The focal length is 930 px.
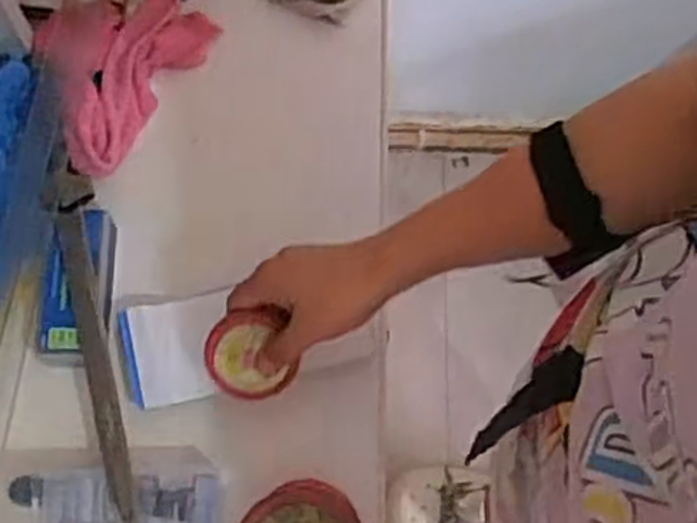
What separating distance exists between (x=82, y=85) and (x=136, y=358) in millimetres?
221

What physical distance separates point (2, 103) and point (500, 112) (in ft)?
2.78

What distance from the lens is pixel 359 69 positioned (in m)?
0.83

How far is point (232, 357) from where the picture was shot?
24.13 inches

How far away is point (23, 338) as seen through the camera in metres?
0.67

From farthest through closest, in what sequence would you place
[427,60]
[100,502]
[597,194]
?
[427,60]
[100,502]
[597,194]

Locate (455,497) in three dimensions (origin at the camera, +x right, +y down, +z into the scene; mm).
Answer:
(146, 322, 1268)

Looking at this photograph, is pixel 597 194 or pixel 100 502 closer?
pixel 597 194

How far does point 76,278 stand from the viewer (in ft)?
2.19

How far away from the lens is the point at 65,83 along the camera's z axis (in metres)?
0.70

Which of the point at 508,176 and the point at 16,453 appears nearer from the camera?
the point at 508,176

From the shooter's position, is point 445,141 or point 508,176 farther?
point 445,141

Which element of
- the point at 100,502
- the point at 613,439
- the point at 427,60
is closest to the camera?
the point at 613,439

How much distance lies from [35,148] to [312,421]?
0.28 m

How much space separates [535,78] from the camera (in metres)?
1.26

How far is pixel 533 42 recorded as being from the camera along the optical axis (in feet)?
3.93

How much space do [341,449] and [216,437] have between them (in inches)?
3.50

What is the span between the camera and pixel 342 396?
2.191 feet

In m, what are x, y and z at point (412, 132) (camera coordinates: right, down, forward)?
(0.103, -0.206, 1.484)

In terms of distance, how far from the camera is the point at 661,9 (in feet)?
3.75

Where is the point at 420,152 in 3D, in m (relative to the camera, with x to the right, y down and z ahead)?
(0.116, -0.176, 1.506)

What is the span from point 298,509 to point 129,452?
13.0 centimetres
